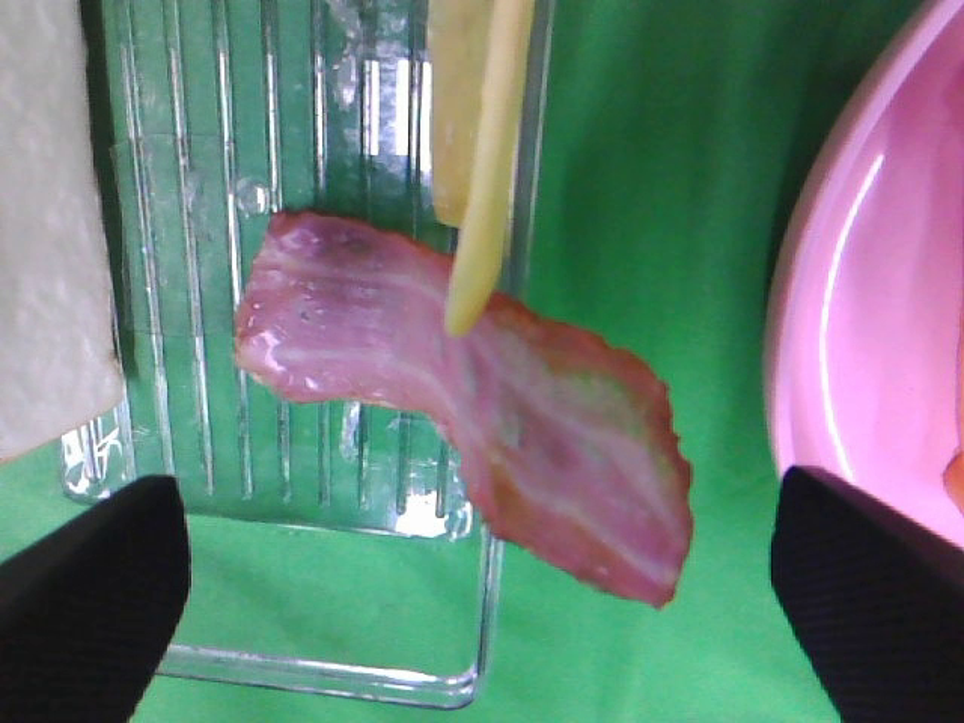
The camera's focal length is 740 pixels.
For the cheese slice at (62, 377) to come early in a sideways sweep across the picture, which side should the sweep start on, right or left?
left
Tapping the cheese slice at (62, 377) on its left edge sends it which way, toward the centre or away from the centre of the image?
toward the centre
